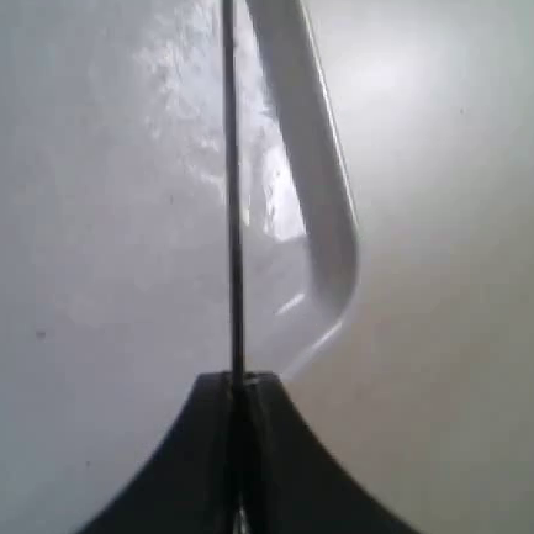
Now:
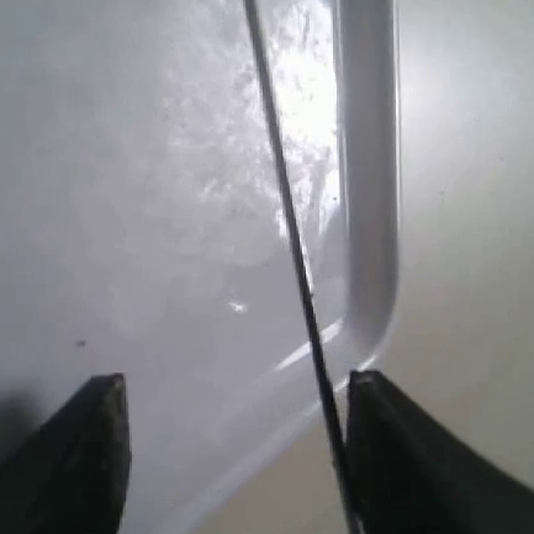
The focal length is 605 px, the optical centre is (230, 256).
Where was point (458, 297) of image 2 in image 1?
[437, 253]
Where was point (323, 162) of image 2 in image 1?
[258, 142]
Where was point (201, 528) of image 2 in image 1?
hidden
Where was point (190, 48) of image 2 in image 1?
[100, 60]
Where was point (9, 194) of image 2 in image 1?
out of view
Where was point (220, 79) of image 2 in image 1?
[135, 82]
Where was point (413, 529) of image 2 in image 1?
on the gripper
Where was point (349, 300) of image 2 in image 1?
[311, 266]
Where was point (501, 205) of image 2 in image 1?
[471, 158]
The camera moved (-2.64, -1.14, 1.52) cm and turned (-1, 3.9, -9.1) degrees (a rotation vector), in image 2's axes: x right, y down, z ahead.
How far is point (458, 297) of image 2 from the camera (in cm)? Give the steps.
Same point in image 1: (437, 253)
Lens distortion: small
With the camera's turn undone = (437, 253) rotated by (1, -3.9, 9.1) degrees = (391, 272)
Parallax in x = 391 − 458 = -67 px
Pixels from centre = 391 − 230 = 161 px
Depth = (focal length × move right − pixels from centre × move ahead) / parallax = (605 × (-2.64) − 161 × 1.52) / (-67) = (-1597.2 − 244.72) / (-67) = -1841.92 / (-67) = 27.5 cm
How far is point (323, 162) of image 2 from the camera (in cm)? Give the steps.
Same point in image 1: (258, 142)
Lens distortion: small
With the camera's turn undone = (258, 142) rotated by (1, -3.9, 9.1) degrees = (236, 134)
Parallax in x = 236 − 323 = -87 px
Pixels from centre = 236 − 230 = 6 px
Depth = (focal length × move right − pixels from centre × move ahead) / parallax = (605 × (-2.64) − 6 × 1.52) / (-87) = (-1597.2 − 9.12) / (-87) = -1606.32 / (-87) = 18.5 cm
